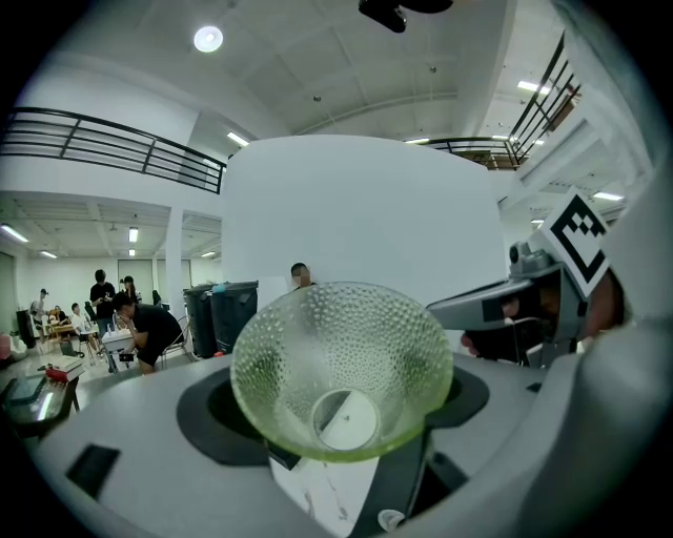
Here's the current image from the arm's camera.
Along the camera's viewing axis, the spot at pixel (219,198) is 2.47 m out.
The z-distance from the camera to the spot at pixel (450,152) is 2.40 m.
From the viewpoint of this photo, the spot at pixel (227,226) is 2.42 m away.
Between the spot at pixel (335,265) and the spot at pixel (245,207), the one that comes first in depth is the spot at pixel (335,265).
